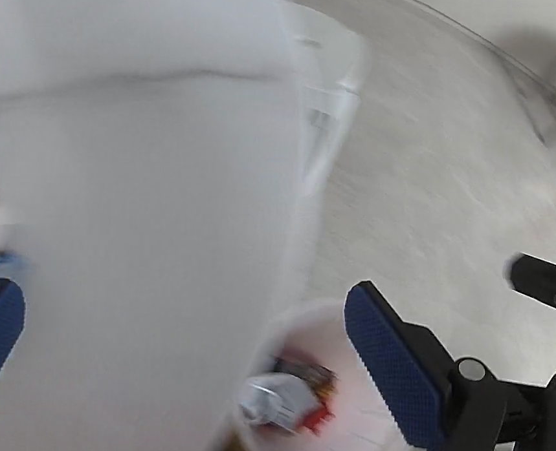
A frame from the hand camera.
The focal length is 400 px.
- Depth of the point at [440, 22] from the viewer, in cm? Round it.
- 176 cm
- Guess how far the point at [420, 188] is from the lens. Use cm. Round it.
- 131 cm
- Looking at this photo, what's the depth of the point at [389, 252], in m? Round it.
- 1.19 m
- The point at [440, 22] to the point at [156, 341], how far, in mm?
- 2094 mm
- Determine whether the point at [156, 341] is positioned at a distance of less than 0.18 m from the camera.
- No
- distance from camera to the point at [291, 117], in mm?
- 339 mm
